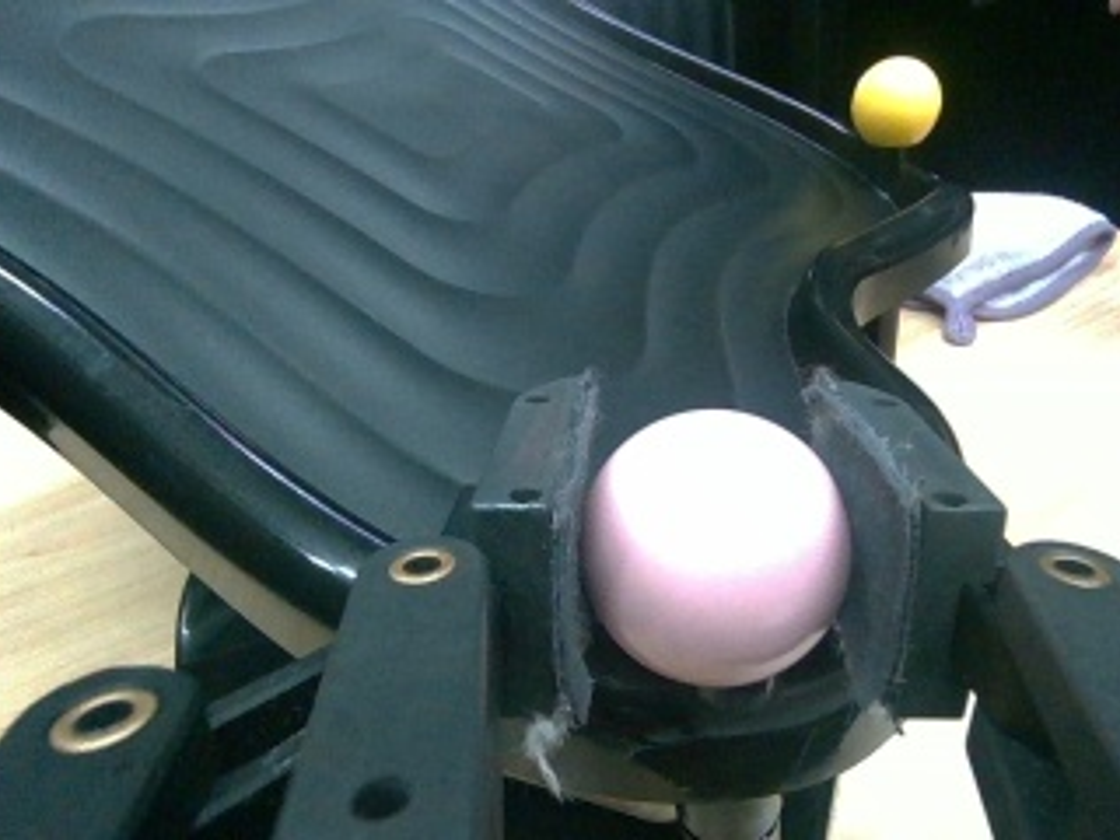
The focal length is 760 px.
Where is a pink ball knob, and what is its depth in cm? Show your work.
Position in the image: (719, 526)
Opposite edges: (586, 547), (848, 547)
Apparent span = 848 - 586 = 262 px
Actual span ~ 3.1 cm
Depth = focal length * actual span / apparent span = 760 * 3.1 / 262 = 9.0 cm
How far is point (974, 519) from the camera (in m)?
0.075
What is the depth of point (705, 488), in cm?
8.9
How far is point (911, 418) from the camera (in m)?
0.096
